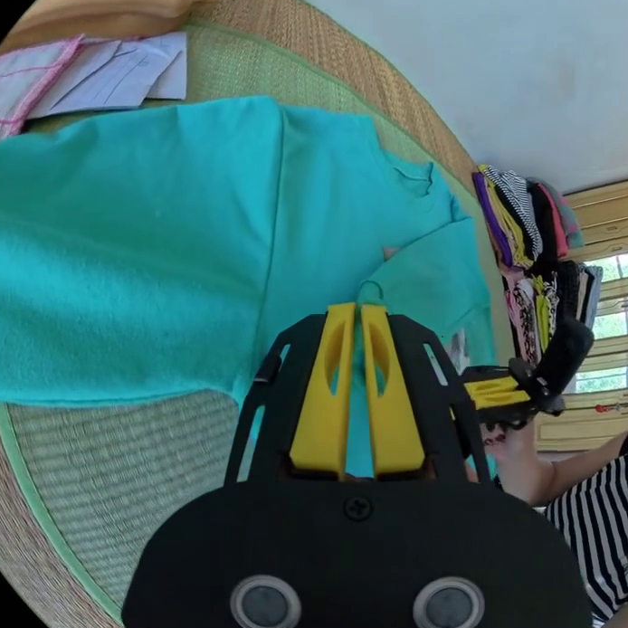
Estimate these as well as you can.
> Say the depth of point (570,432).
58.4in
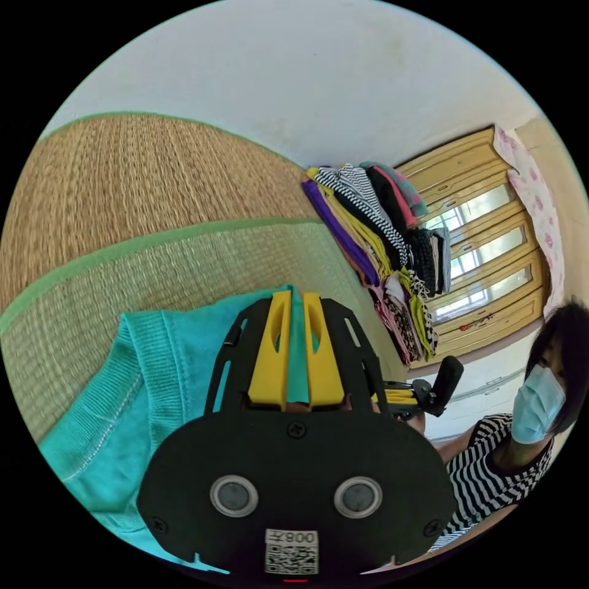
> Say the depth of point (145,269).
5.9in
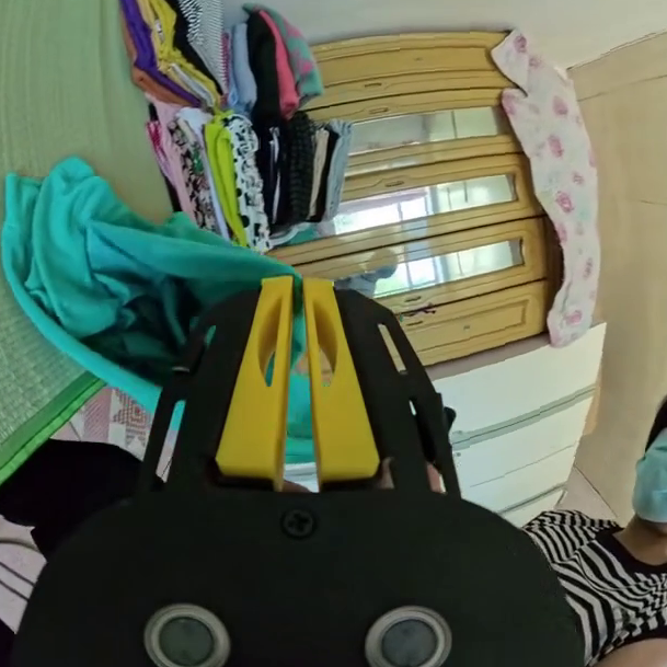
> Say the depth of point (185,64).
25.1in
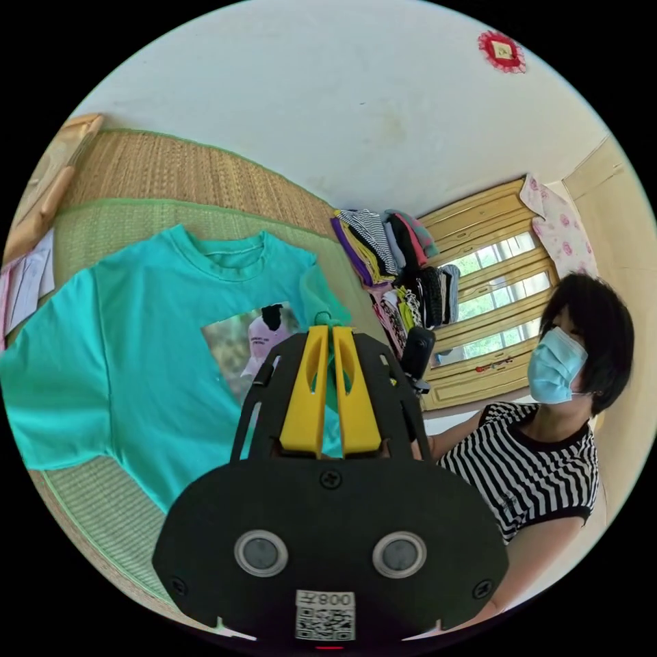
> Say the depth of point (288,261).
25.6in
